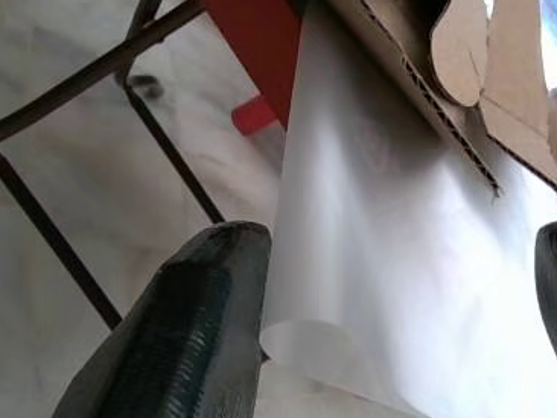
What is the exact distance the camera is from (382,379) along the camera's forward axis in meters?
0.095

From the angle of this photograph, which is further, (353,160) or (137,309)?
(353,160)

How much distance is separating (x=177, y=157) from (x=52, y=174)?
190 millimetres

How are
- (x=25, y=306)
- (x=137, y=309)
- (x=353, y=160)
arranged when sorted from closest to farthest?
(x=137, y=309) → (x=353, y=160) → (x=25, y=306)

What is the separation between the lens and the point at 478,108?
0.489 ft

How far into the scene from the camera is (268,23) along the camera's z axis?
5.20 inches

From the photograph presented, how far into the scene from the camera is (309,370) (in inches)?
3.72

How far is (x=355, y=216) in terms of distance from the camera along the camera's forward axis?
108 mm

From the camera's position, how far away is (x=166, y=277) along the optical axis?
8.2cm

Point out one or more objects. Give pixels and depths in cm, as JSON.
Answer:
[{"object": "sheet", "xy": [413, 275], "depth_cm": 11.5}]

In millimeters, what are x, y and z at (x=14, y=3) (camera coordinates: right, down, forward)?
(-400, -315, 993)

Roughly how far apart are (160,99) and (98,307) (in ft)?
1.325

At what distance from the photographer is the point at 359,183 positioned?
0.115m

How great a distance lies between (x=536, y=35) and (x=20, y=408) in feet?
2.479

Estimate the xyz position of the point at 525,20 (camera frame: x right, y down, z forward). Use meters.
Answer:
(0.095, -0.072, 0.226)

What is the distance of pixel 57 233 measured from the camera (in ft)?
2.858

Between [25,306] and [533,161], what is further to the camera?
[25,306]

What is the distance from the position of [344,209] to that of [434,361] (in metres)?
0.032
